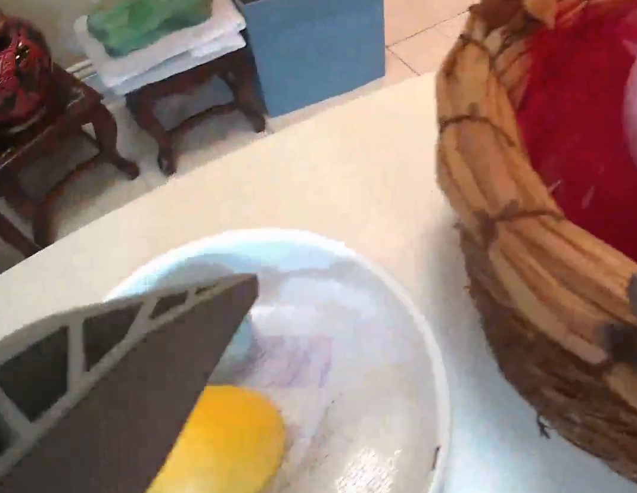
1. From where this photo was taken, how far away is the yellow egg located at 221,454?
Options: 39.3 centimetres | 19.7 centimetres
19.7 centimetres
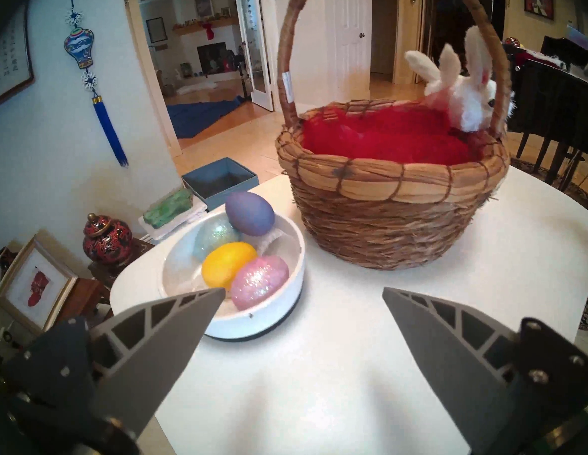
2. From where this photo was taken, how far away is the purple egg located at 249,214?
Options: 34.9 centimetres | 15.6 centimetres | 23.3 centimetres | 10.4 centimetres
23.3 centimetres
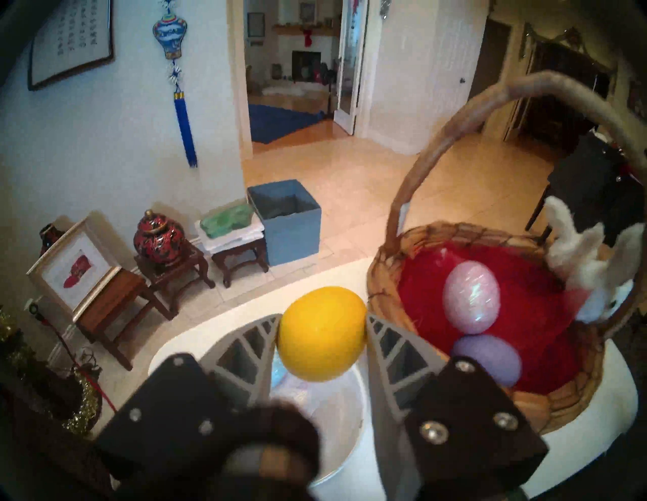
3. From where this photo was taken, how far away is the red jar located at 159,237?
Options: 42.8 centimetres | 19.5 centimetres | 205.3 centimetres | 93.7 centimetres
93.7 centimetres
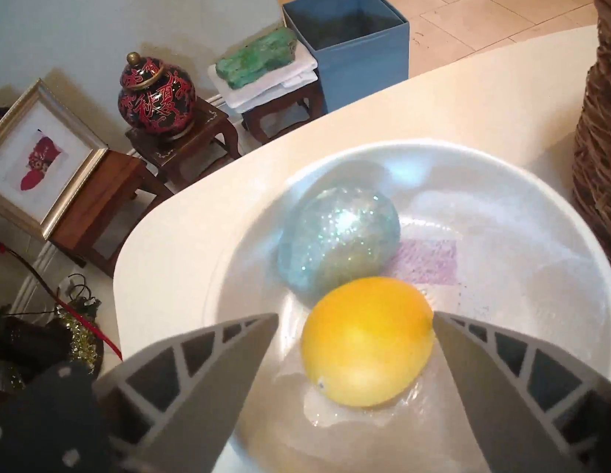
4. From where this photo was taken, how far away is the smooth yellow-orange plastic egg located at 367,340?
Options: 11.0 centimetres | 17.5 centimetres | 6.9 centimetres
11.0 centimetres
